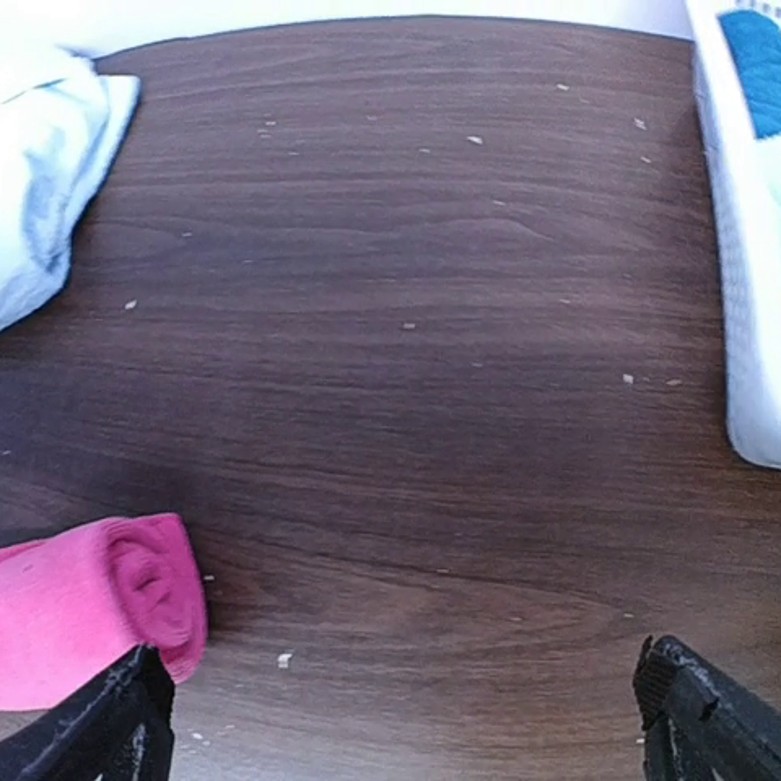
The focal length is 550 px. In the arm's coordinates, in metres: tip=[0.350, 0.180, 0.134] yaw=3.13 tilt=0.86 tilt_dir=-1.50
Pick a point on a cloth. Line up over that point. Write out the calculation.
Cloth: at (33, 126)
Spot straight below the gripper: (437, 654)
Error right in the picture ≈ -0.272 m
Error up in the picture ≈ 0.319 m
Picture right, in the arm's axes = (cos(yaw), sin(yaw)) = (cos(3.13), sin(3.13)) = (-1.000, 0.012)
Picture up, in the arm's axes = (-sin(yaw), cos(yaw)) = (-0.012, -1.000)
Move = error right × picture right + error up × picture up = -0.272 × (-1.000, 0.012) + 0.319 × (-0.012, -1.000) = (0.268, -0.322) m
Target = tip + move = (0.350, 0.180) + (0.268, -0.322) = (0.618, -0.142) m
Distance to move = √(0.268² + (-0.322)²) = 0.419 m
Lined up already (within 0.02 m)? 0.419 ≥ 0.02, so no
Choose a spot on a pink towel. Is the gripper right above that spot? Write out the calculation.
Pink towel: at (47, 614)
Spot straight below the gripper: (437, 654)
Error right in the picture ≈ -0.131 m
Error up in the picture ≈ 0.006 m
Picture right, in the arm's axes = (cos(yaw), sin(yaw)) = (cos(3.13), sin(3.13)) = (-1.000, 0.012)
Picture up, in the arm's axes = (-sin(yaw), cos(yaw)) = (-0.012, -1.000)
Move = error right × picture right + error up × picture up = -0.131 × (-1.000, 0.012) + 0.006 × (-0.012, -1.000) = (0.131, -0.008) m
Target = tip + move = (0.350, 0.180) + (0.131, -0.008) = (0.481, 0.172) m
Distance to move = √(0.131² + (-0.008)²) = 0.131 m
Lined up (within 0.02 m)? 0.131 ≥ 0.02, so no
